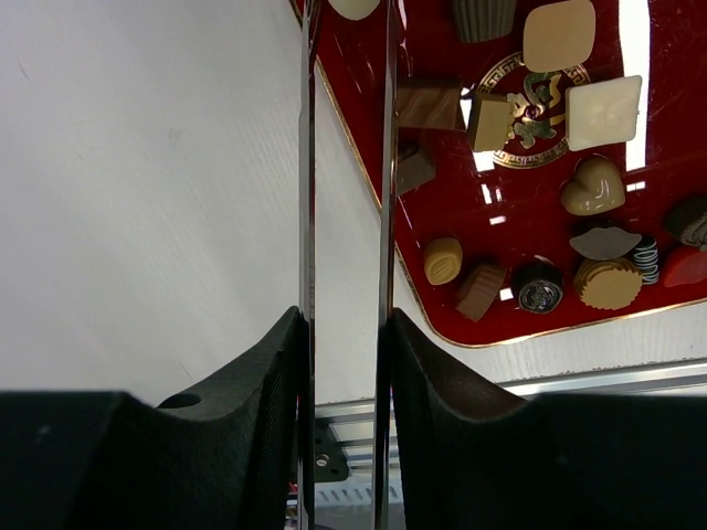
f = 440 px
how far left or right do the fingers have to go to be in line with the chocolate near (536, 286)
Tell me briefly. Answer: From here, 10.3 centimetres to the right.
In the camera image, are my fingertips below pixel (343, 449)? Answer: No.
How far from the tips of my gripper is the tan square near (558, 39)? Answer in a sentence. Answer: It measures 14.5 centimetres.
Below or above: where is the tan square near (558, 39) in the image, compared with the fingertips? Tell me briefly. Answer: The tan square near (558, 39) appears above the fingertips in the image.
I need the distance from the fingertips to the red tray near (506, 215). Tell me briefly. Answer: About 12.7 centimetres straight-line.
